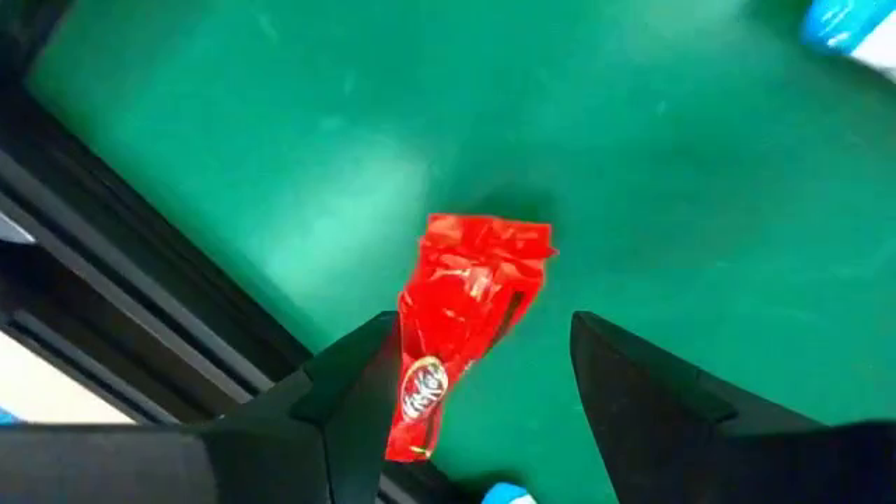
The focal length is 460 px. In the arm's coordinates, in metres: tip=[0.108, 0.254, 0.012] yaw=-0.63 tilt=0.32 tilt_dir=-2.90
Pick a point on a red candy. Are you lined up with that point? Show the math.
Red candy: pixel (462, 303)
Spot straight below the gripper: (492, 335)
Offset right in the image ≈ -0.007 m
Offset up in the image ≈ 0.011 m
Image right, in the arm's axes = (cos(yaw), sin(yaw)) = (cos(-0.63), sin(-0.63)) = (0.808, -0.589)
Image up, in the arm's axes = (-sin(yaw), cos(yaw)) = (0.589, 0.808)
Move = offset right × image right + offset up × image up = -0.007 × (0.808, -0.589) + 0.011 × (0.589, 0.808) = (0.001, 0.013) m
Goal = tip + move = (0.108, 0.254) + (0.001, 0.013) = (0.109, 0.267) m
Length of the move = √(0.001² + 0.013²) = 0.013 m
Lined up (within 0.02 m)? 0.013 < 0.02, so yes
